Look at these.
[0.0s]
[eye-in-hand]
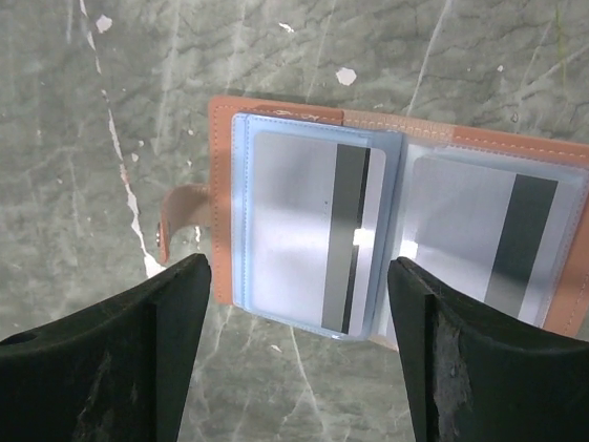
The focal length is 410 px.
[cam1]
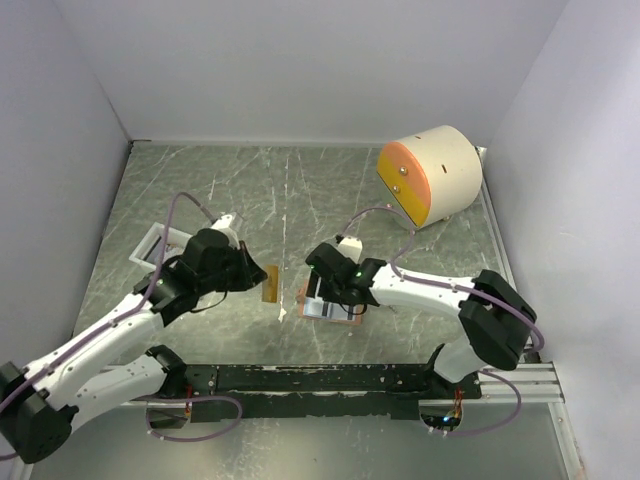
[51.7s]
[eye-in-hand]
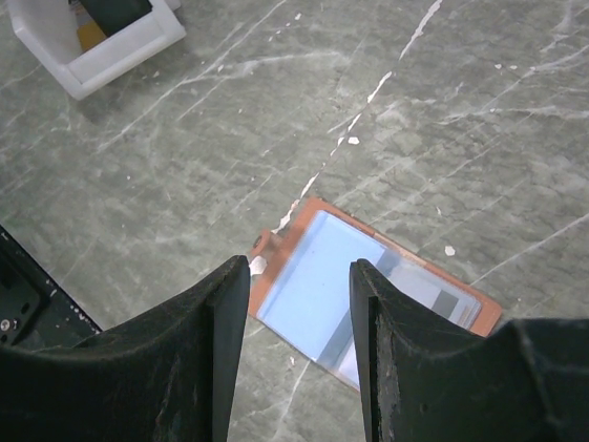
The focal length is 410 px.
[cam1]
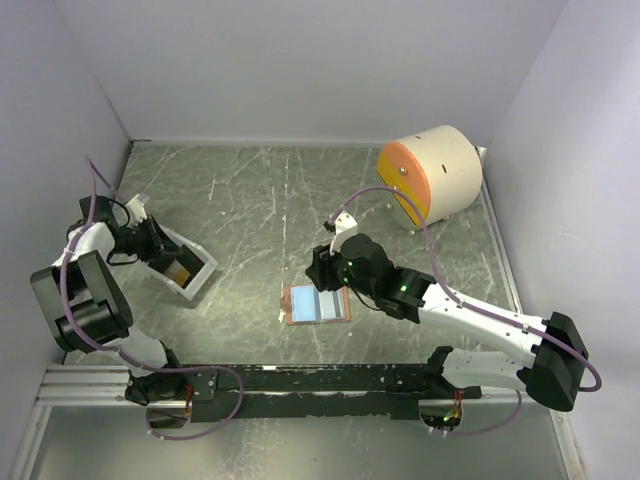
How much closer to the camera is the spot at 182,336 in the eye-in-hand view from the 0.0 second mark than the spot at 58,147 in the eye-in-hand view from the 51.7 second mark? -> 0.294 metres
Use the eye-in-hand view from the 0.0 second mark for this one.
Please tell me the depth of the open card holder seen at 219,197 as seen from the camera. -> Approx. 0.192 metres
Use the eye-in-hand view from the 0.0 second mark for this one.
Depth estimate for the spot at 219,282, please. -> Approx. 0.213 metres
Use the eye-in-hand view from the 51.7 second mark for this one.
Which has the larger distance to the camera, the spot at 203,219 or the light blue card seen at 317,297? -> The spot at 203,219
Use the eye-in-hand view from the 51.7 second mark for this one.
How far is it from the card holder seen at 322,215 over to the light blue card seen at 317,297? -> Approx. 0.062 metres
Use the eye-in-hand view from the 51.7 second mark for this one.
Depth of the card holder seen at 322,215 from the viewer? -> Approx. 0.315 metres
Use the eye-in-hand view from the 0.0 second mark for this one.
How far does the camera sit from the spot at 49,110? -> Approx. 0.212 metres
